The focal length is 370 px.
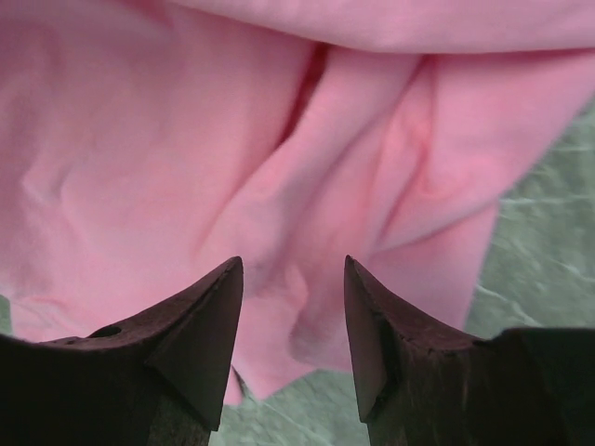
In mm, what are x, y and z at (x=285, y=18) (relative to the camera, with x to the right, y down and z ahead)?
(-6, -62, 111)

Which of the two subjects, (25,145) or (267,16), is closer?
(267,16)

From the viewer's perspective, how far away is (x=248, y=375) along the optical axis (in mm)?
227

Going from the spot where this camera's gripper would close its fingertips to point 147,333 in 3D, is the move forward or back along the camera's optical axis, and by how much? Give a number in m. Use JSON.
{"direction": "back", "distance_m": 0.075}

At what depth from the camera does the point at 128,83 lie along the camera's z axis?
0.19 metres

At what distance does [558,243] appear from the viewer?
18.1 centimetres

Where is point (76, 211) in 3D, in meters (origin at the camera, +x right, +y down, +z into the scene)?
(-0.131, -0.005, 0.208)

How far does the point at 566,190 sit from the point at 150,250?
0.696ft

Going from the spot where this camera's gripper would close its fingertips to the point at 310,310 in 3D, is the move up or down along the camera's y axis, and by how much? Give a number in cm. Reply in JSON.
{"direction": "down", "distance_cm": 3.2}

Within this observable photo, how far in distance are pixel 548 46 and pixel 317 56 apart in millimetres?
86

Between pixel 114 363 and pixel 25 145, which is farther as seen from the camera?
pixel 25 145

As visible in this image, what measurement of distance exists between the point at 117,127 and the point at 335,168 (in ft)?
0.41

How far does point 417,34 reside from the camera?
0.391ft

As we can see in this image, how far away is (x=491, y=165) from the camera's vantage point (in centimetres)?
15.5

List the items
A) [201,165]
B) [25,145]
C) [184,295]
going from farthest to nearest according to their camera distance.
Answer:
[25,145], [201,165], [184,295]

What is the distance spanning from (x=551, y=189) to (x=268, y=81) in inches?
5.63

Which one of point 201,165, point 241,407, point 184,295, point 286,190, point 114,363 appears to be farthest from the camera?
point 241,407

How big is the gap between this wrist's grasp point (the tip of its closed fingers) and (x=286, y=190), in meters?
0.03

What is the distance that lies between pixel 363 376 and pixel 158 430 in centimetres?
5.2

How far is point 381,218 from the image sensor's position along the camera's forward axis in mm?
167

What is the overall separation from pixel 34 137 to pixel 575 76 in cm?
26.6

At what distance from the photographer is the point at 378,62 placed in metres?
0.15

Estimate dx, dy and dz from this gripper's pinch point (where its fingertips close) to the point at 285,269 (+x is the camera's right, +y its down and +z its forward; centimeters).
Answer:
(-0.5, 0.8, 4.7)

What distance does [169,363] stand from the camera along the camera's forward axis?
0.07m

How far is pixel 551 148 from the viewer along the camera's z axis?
169mm

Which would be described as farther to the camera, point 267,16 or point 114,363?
point 267,16

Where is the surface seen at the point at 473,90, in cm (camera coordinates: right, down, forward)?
(6.9, -5.4, 14.9)
